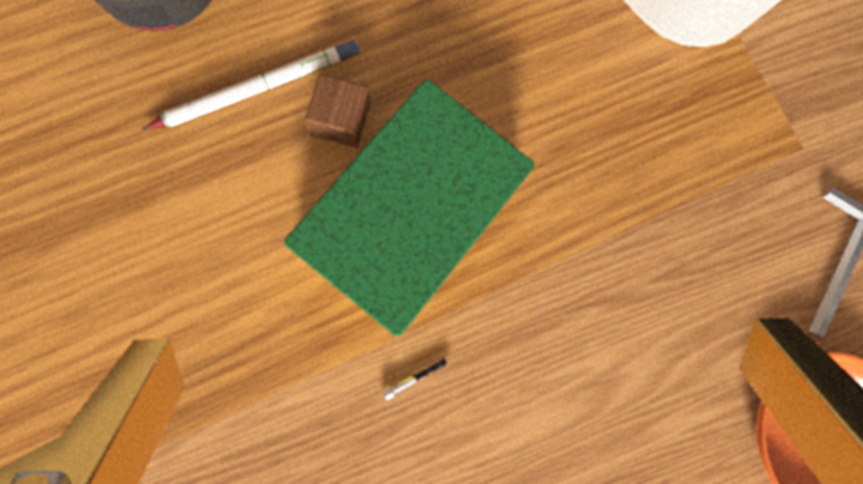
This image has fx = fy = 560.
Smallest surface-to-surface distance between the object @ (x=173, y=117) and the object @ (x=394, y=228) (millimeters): 40 millimetres
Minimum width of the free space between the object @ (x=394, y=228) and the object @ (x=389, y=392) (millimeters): 19 millimetres
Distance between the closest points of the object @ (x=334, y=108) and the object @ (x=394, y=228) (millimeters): 9 millimetres
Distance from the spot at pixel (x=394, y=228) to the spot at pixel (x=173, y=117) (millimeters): 120 millimetres
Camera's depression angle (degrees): 81 degrees
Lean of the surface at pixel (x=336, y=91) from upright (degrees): 90 degrees
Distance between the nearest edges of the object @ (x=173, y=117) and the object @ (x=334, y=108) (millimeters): 11 millimetres
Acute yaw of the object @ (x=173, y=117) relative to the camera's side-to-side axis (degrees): 25 degrees
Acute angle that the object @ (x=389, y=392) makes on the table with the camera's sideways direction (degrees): 28 degrees
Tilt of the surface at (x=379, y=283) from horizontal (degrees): 0 degrees
